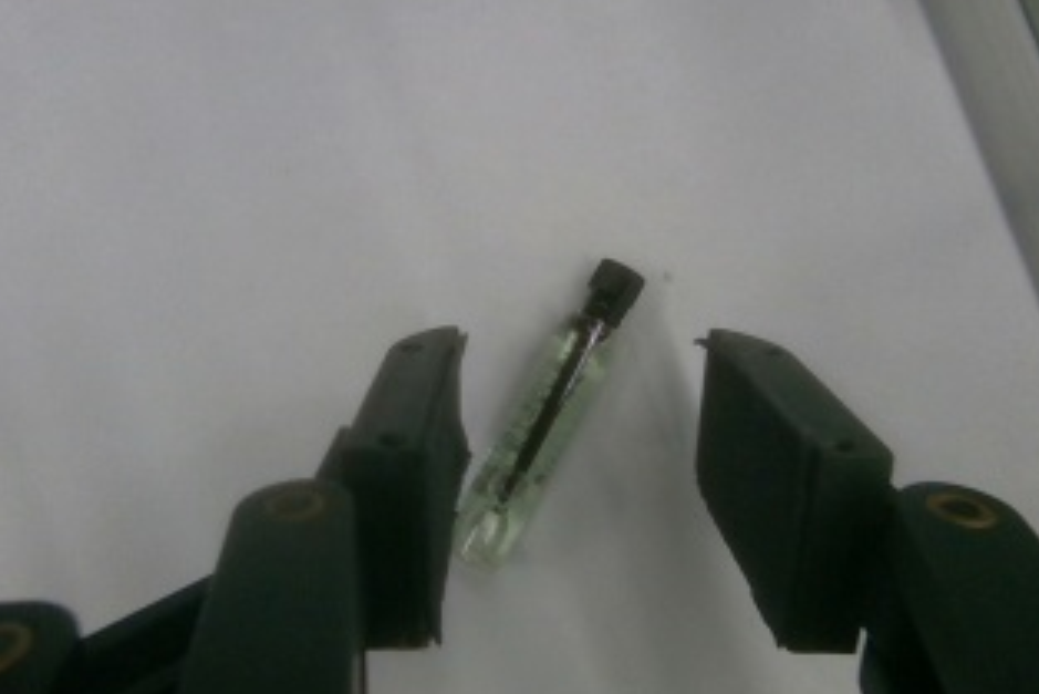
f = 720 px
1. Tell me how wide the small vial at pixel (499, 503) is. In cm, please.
1.0 cm
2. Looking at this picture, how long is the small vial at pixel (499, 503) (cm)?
5.3 cm
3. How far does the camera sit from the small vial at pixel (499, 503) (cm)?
11.7 cm
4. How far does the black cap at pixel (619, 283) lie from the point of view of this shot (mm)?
116 mm
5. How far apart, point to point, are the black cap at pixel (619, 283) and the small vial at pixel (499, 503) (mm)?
40 mm
